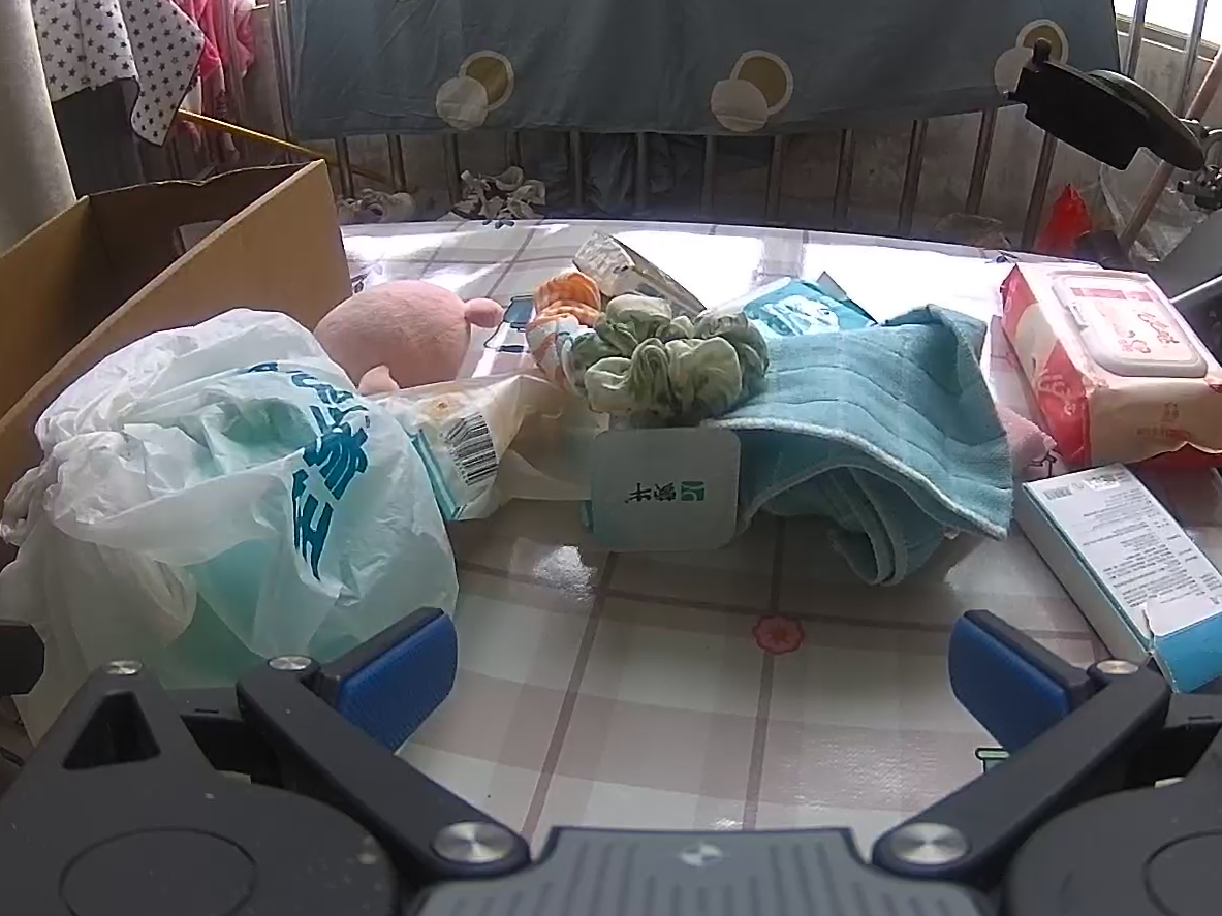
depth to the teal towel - 12.4 inches
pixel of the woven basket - can't see any woven basket
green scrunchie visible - yes
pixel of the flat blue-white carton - (1144, 562)
